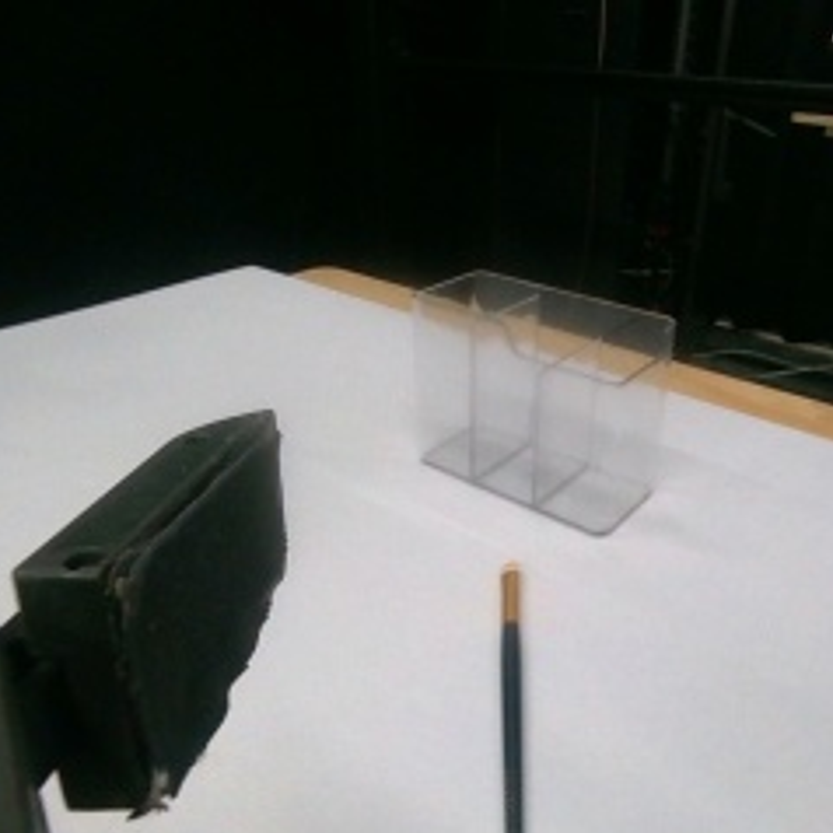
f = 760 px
> Would lifting the organiser at <544, 393> straight up in the picture leave it on the left side of the image?
No.
> Would tapping the organiser at <544, 393> from the right move it closer to the middle of the image?
Yes.
